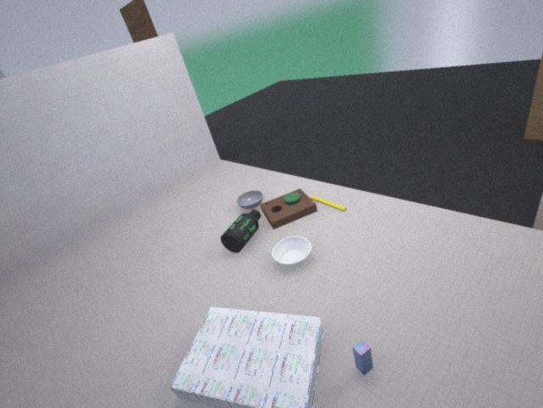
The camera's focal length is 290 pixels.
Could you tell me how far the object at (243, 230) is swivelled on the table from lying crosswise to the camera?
roughly 61 degrees
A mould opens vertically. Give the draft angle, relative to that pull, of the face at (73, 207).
roughly 0 degrees
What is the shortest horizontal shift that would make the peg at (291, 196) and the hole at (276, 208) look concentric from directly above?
roughly 5.2 cm
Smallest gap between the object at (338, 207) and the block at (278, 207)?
roughly 1.1 cm
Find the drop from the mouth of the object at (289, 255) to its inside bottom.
roughly 2.3 cm
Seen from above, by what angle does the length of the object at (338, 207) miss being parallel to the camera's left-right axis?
roughly 51 degrees
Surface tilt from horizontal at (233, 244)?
roughly 89 degrees
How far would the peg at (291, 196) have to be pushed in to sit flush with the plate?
roughly 1.1 cm
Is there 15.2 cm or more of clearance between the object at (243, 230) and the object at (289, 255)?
no
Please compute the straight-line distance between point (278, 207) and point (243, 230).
roughly 14.4 cm
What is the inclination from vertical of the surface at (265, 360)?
roughly 90 degrees
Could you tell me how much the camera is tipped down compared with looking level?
roughly 31 degrees
